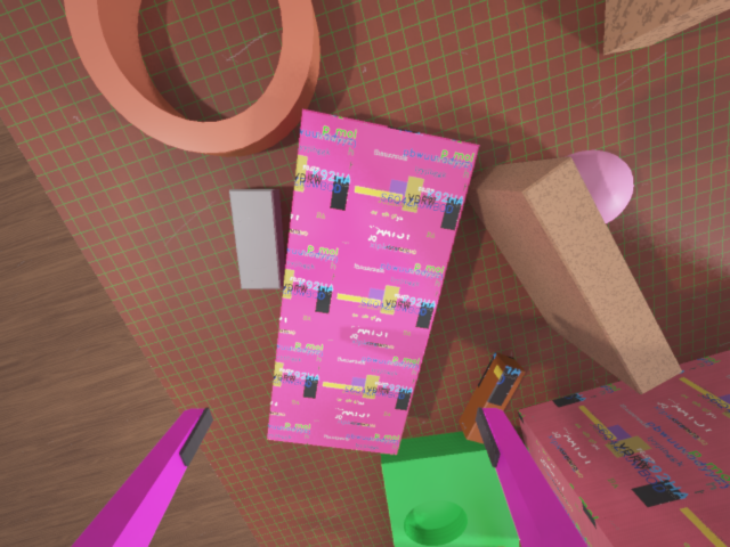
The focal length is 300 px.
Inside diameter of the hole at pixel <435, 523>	48 millimeters
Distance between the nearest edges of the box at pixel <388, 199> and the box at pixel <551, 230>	7 millimeters
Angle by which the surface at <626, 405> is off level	90°
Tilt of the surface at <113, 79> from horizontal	0°
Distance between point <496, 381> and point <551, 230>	119 millimeters
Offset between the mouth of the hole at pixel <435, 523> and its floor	12 millimeters
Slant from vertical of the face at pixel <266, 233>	90°
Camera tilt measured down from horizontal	73°
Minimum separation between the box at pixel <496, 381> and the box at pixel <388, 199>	50 millimeters
